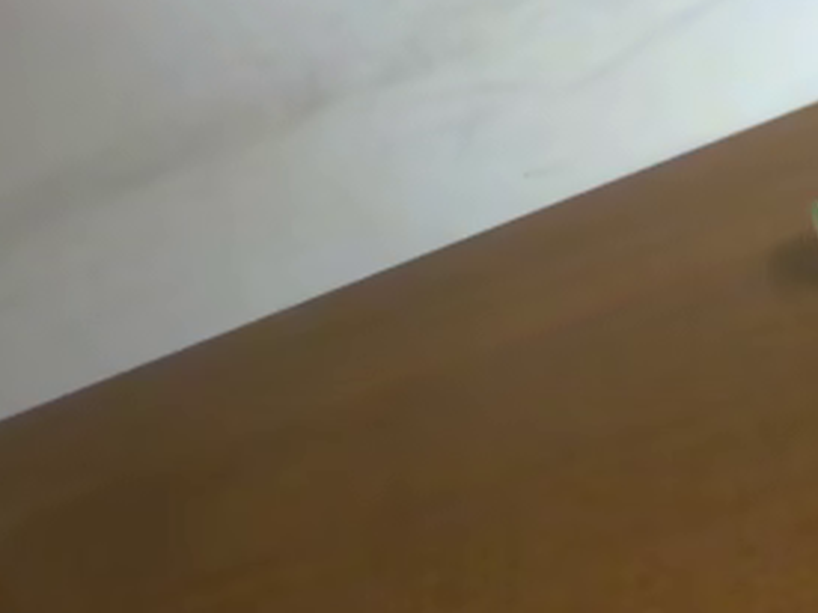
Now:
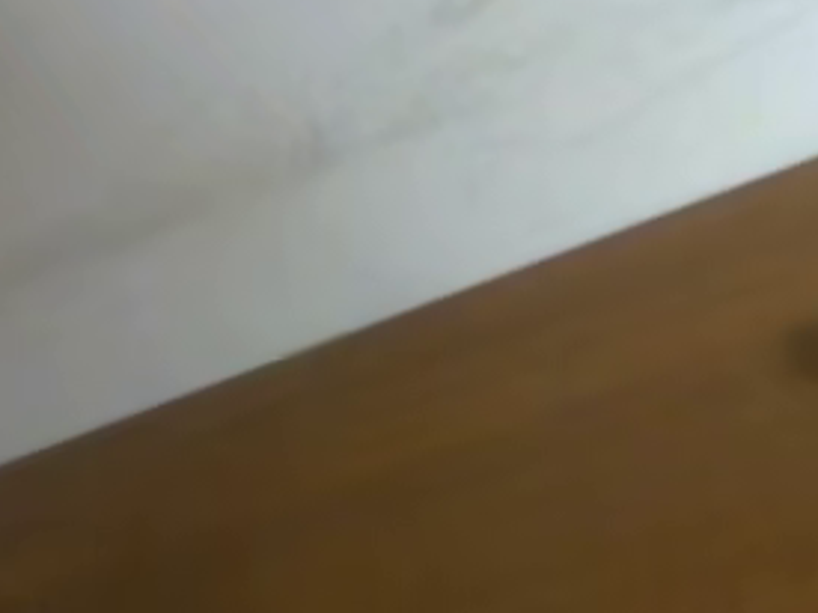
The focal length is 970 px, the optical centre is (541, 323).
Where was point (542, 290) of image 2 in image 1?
[538, 236]
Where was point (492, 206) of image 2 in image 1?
[488, 154]
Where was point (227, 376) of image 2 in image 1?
[225, 333]
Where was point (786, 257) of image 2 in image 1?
[781, 187]
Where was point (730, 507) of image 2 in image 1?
[708, 402]
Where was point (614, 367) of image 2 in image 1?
[601, 293]
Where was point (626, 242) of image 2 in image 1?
[623, 189]
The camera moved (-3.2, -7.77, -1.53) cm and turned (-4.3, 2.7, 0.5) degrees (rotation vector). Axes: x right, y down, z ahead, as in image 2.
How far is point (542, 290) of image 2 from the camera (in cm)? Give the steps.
Match in image 1: (538, 236)
Lens distortion: small
Without the rotation = (538, 236) rotated by (4.3, -2.7, -0.5) degrees = (491, 162)
Parallax in y = 162 - 290 = -128 px
Pixels from centre = 162 - 323 = -161 px
Depth = (focal length × move down - pixels from centre × move ahead) / parallax = (970 × (-7.77) - (-161) × (-1.53)) / (-128) = (-7536.9 - 246.33) / (-128) = -7783.23 / (-128) = 60.8 cm
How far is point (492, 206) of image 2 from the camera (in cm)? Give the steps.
Match in image 1: (488, 154)
Lens distortion: small
Without the rotation = (488, 154) rotated by (4.3, -2.7, -0.5) degrees = (439, 78)
Parallax in y = 78 - 206 = -128 px
Pixels from centre = 78 - 323 = -245 px
Depth = (focal length × move down - pixels from centre × move ahead) / parallax = (970 × (-7.77) - (-245) × (-1.53)) / (-128) = (-7536.9 - 374.85) / (-128) = -7911.75 / (-128) = 61.8 cm
